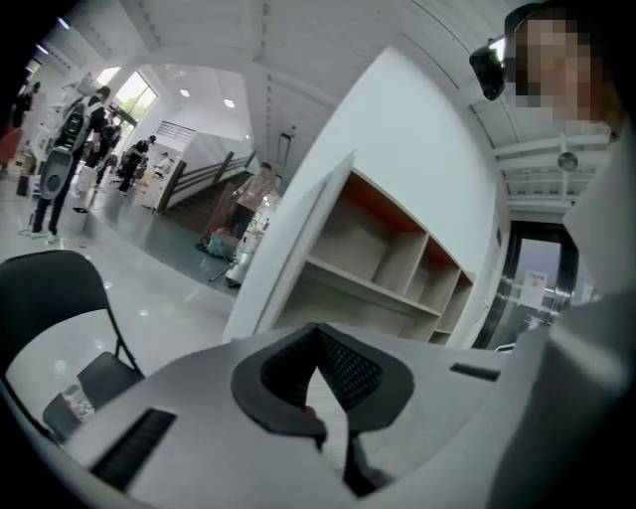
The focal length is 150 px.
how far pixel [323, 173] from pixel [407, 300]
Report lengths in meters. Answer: It's about 0.459 meters.
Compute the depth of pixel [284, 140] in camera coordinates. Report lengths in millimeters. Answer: It's 2621 millimeters away.
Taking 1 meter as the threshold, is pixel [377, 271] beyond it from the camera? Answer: no
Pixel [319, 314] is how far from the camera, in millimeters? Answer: Looks like 466 millimeters.
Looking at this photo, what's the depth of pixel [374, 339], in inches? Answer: Around 3.0 inches.
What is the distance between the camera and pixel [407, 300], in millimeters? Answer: 404 millimeters from the camera.
